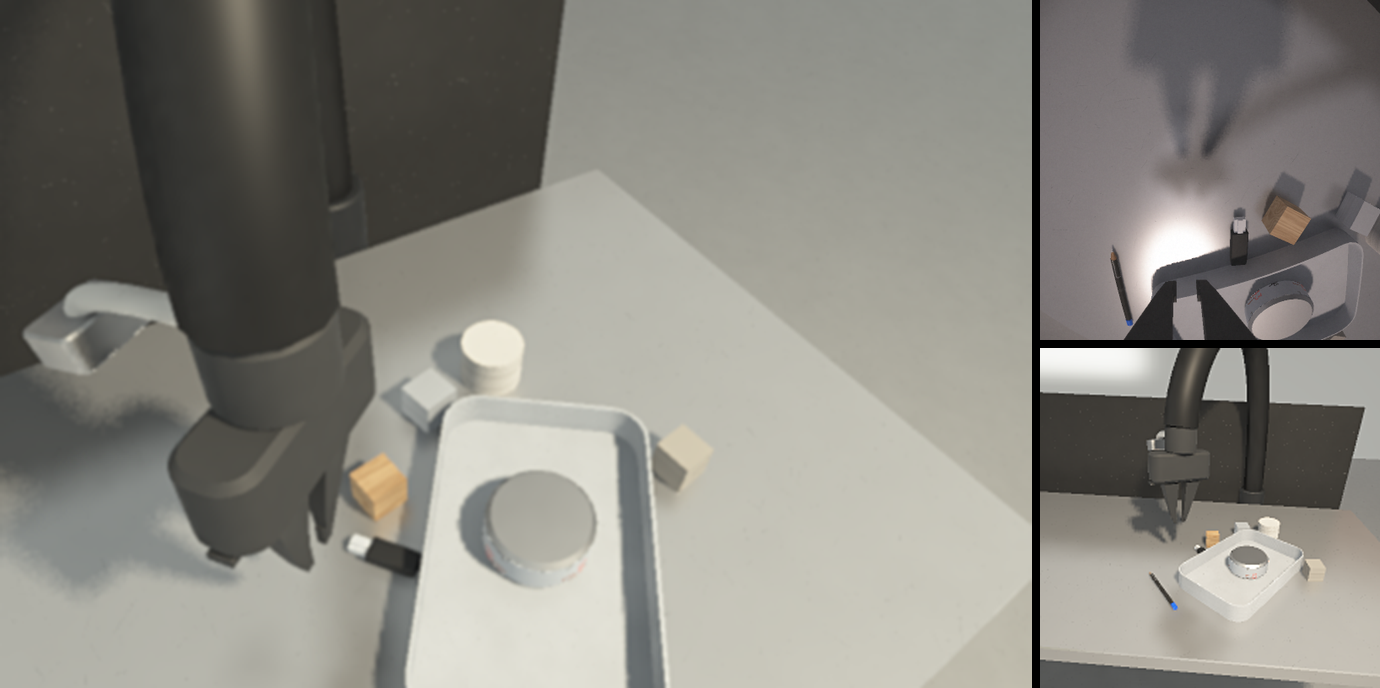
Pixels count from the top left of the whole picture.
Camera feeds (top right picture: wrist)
remaining stroke from the jaw tips to the tray = 83 millimetres.
remaining stroke from the jaw tips to the cube at (1285, 220) = 55 millimetres.
remaining stroke from the jaw tips to the plug = 77 millimetres.
remaining stroke from the jaw tips to the pencil = 90 millimetres.
